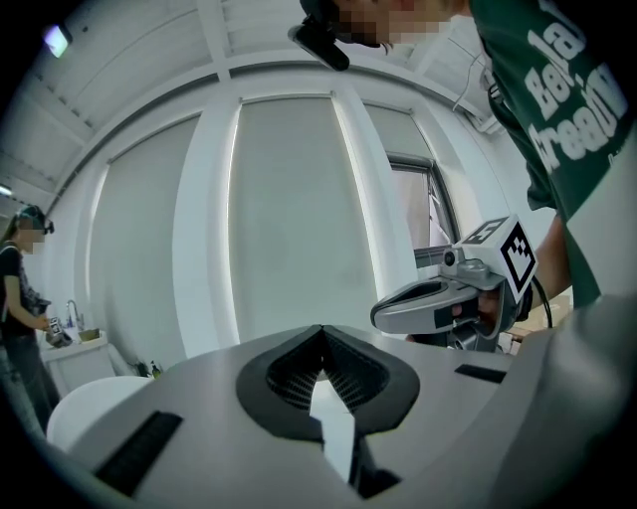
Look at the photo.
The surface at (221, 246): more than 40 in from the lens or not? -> No
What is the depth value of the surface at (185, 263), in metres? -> 0.503 m
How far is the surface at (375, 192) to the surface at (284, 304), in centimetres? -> 68.8 cm
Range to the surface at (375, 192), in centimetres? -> 65.8 cm
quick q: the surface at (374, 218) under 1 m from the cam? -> Yes
